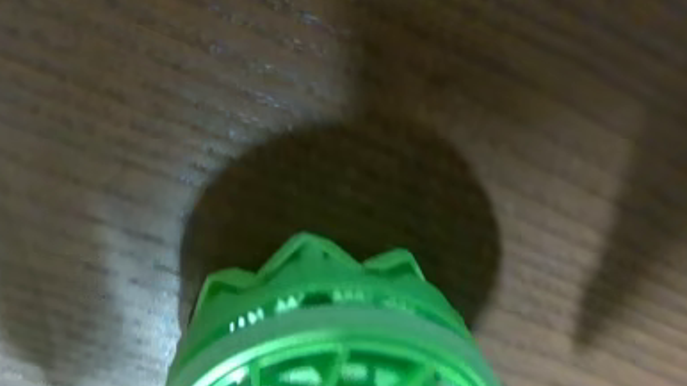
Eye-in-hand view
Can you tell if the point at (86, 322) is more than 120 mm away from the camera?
no
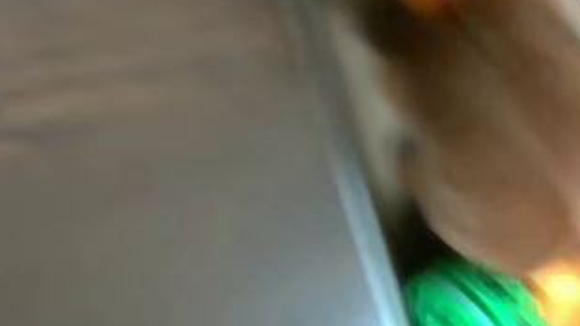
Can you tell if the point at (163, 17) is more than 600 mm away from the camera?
no
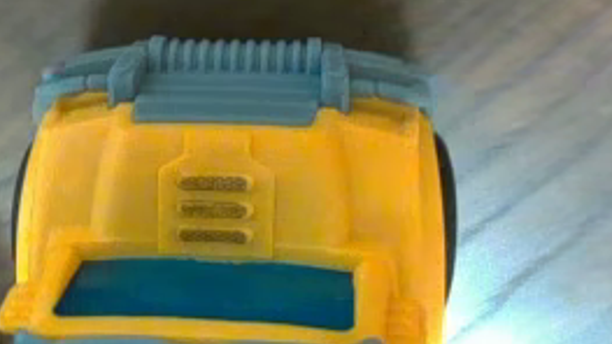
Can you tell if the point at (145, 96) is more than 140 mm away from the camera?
no
